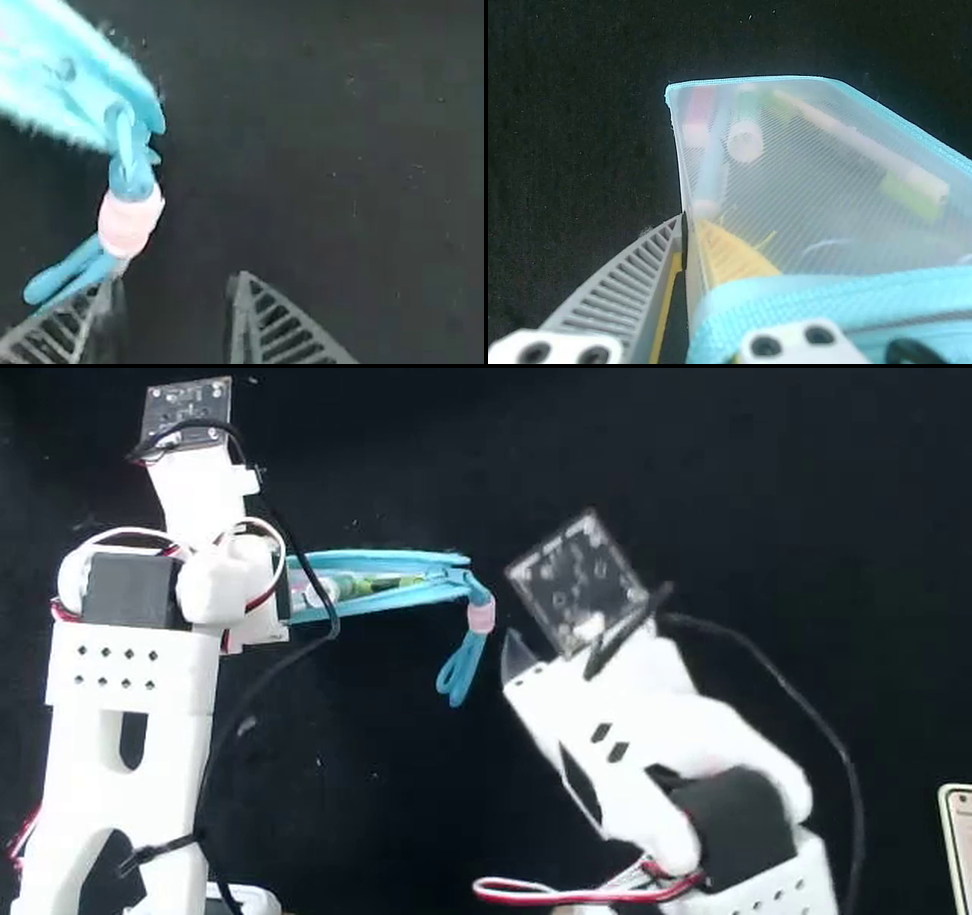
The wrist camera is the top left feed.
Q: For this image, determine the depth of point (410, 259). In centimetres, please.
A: Somewhere near 33.3 cm.
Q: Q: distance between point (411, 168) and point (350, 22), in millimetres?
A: Best guess: 94 mm.
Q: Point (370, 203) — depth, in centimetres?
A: About 33.9 cm from the camera.
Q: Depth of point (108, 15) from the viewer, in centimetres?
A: About 34.1 cm from the camera.
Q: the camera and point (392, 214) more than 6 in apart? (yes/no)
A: yes
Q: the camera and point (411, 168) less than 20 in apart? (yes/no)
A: yes
